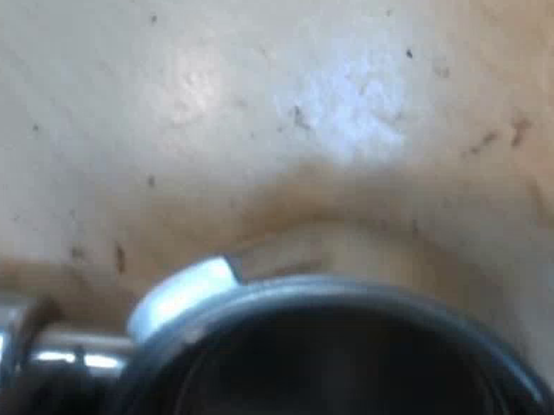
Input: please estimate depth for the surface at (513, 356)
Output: 9.5 cm
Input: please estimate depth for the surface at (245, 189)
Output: 13.3 cm
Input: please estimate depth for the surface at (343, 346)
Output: 12.4 cm
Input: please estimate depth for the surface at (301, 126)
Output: 12.9 cm
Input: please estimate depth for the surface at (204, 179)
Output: 13.4 cm
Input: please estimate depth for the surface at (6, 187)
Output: 14.2 cm
